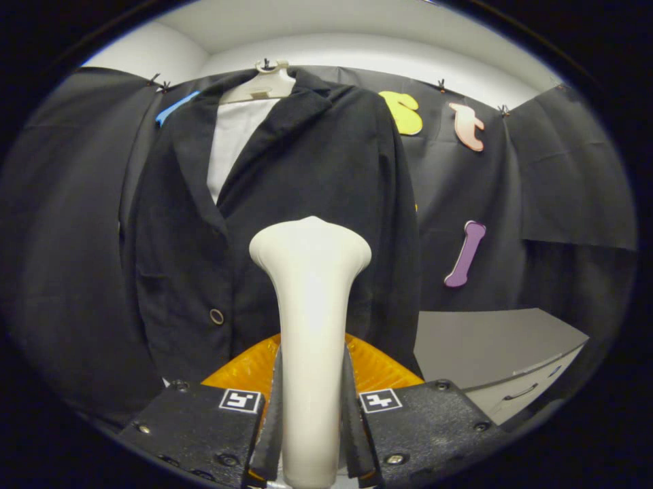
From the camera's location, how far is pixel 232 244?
0.220 m

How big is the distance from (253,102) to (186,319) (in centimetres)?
36.8

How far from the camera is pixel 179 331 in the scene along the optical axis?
8.63 inches

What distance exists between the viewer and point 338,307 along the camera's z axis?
0.120 meters

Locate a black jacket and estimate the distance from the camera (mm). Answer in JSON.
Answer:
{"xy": [283, 204], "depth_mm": 227}

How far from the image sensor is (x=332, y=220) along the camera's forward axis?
0.757 feet

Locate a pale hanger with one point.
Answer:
(262, 84)

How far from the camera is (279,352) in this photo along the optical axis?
0.106 m

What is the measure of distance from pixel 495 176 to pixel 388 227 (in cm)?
76.5

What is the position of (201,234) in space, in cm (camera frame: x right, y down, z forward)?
(-14.1, -1.3, 22.0)

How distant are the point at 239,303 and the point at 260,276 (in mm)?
43

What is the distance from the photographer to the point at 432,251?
0.710 metres

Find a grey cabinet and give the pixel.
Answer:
(494, 353)

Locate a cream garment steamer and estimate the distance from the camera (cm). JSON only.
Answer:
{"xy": [310, 318], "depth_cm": 11.0}

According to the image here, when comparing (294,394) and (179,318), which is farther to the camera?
(179,318)

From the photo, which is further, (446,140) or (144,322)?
(446,140)

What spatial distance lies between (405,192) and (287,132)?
0.173 meters

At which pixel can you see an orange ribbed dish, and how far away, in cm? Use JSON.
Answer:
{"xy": [381, 367], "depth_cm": 8.9}

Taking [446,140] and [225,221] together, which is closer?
[225,221]

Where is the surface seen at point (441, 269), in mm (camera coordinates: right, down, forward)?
(422, 102, 717)

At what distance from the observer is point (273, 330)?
0.214m

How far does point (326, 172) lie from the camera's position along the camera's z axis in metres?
0.233
